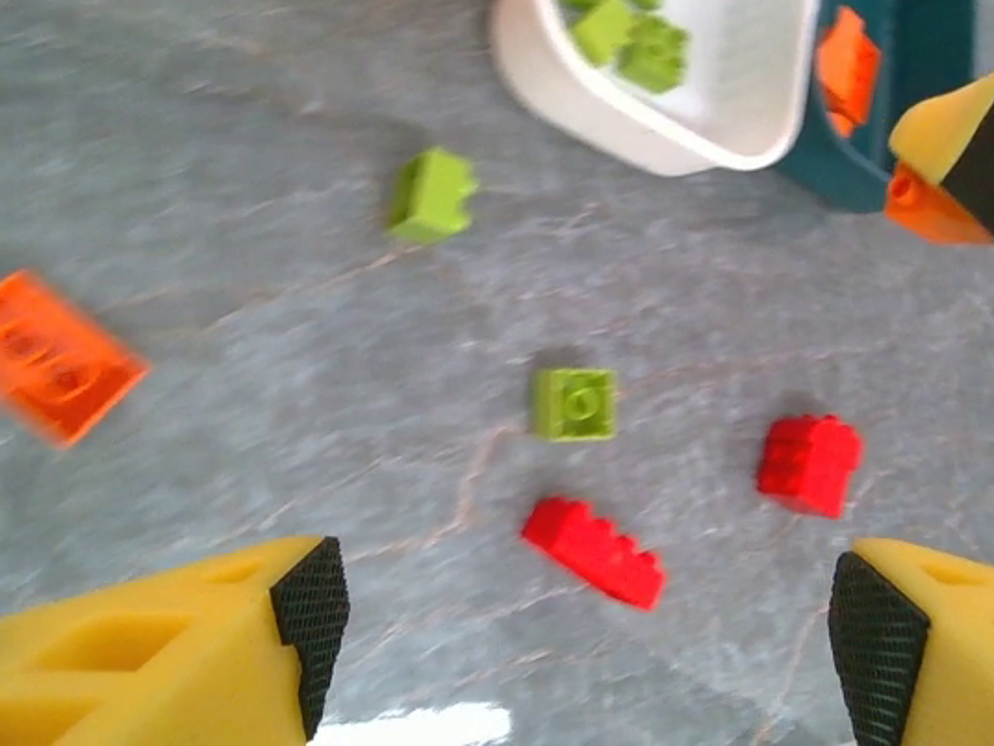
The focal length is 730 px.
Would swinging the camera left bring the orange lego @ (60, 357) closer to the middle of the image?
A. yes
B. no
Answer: A
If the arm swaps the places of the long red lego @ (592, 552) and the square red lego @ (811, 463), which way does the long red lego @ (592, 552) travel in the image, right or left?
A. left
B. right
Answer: B
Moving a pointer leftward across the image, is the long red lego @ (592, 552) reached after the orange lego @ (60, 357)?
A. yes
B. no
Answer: B
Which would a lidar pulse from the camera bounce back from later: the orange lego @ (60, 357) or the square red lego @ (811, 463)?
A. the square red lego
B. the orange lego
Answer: A
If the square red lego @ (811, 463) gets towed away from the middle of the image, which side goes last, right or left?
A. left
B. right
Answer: A
